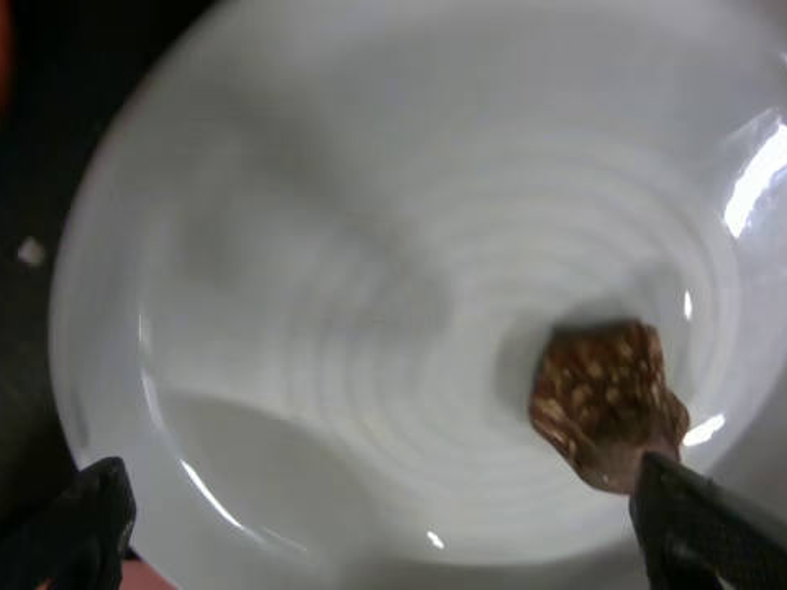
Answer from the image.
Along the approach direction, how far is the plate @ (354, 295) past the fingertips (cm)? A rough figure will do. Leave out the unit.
3
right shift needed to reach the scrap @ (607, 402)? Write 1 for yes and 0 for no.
1
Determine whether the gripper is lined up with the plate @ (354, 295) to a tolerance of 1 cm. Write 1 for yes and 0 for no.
0
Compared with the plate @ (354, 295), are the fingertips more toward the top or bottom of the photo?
bottom
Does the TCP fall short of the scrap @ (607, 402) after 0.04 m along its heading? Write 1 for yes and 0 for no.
0
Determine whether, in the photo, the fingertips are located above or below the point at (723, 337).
below
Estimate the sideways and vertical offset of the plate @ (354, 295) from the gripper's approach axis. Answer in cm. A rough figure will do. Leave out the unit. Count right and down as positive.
(-1, -2)
